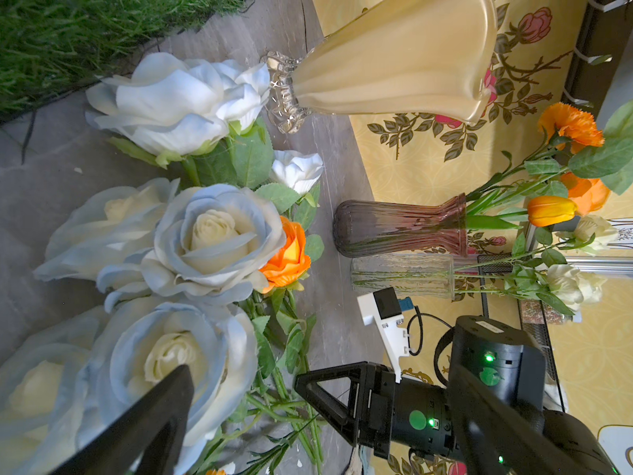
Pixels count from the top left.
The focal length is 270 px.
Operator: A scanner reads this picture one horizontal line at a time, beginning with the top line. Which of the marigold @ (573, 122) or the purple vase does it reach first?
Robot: The marigold
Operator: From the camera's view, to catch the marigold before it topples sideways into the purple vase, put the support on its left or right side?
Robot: Left
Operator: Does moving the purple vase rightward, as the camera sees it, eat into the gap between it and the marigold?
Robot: Yes
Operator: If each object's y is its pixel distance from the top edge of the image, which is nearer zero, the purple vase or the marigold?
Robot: The marigold
